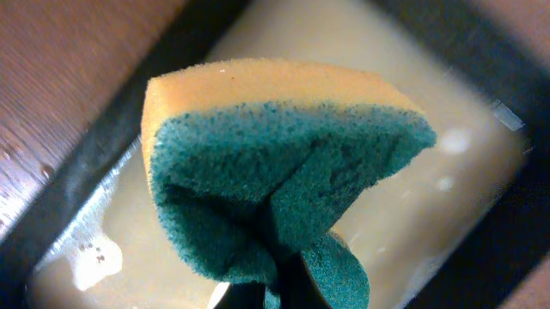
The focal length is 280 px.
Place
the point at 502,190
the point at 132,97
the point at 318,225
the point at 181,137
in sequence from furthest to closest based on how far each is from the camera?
the point at 502,190, the point at 132,97, the point at 318,225, the point at 181,137

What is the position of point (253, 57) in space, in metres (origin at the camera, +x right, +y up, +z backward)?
(-0.012, 0.054, -0.154)

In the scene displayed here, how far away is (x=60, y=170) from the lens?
0.123 metres

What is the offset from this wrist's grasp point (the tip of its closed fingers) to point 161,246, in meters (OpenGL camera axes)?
(-0.065, -0.019, -0.064)

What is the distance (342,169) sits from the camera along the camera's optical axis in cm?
6.4

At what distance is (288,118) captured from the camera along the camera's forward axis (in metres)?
0.054

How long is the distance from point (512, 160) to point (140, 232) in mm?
213

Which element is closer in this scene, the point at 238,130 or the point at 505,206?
the point at 238,130

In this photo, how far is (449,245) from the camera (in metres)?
0.154

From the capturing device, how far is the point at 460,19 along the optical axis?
123 millimetres

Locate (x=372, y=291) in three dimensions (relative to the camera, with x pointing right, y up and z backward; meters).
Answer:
(0.055, -0.078, -0.159)

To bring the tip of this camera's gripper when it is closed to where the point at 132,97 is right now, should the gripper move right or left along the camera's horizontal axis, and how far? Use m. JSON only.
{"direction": "left", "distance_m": 0.067}

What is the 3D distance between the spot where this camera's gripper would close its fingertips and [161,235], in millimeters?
92

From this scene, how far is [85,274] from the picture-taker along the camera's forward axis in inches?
6.32

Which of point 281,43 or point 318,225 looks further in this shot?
point 281,43

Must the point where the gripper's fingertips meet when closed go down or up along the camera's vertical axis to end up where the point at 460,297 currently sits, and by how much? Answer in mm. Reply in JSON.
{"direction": "down", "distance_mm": 35}

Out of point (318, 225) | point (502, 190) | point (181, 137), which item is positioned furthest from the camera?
point (502, 190)

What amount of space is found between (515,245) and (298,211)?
123 mm

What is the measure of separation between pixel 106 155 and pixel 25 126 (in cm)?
6.6

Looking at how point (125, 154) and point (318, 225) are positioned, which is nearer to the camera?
point (318, 225)

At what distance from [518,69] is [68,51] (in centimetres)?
23.4

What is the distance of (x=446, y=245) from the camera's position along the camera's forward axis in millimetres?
155

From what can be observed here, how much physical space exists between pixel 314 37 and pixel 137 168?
12.3 centimetres

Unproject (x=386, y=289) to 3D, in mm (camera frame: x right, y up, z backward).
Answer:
(63, -77, -158)

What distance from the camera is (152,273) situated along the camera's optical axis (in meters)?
0.160

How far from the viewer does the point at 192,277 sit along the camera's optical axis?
0.160 metres

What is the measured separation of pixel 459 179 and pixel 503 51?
6.8 cm
